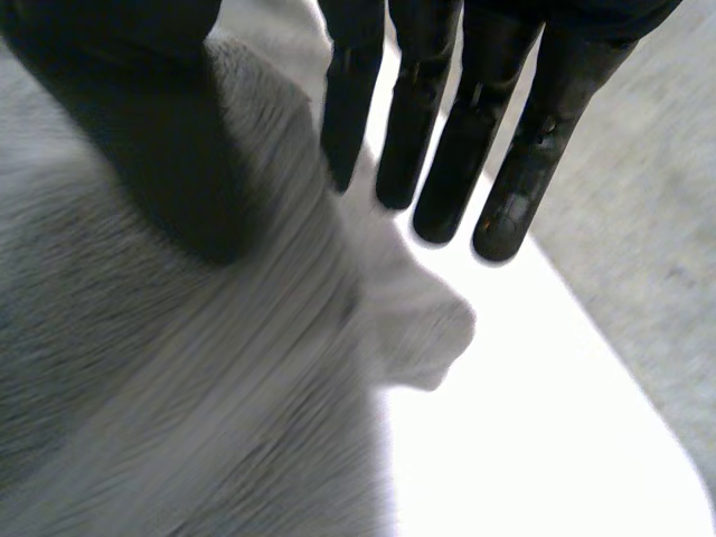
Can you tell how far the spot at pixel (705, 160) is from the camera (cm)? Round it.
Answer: 44
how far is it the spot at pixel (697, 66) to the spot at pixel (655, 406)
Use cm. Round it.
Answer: 38
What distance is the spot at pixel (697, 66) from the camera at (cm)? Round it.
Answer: 43
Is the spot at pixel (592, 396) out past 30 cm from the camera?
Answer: yes
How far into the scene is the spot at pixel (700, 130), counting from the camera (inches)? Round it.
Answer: 17
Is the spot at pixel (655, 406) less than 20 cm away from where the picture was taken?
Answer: no
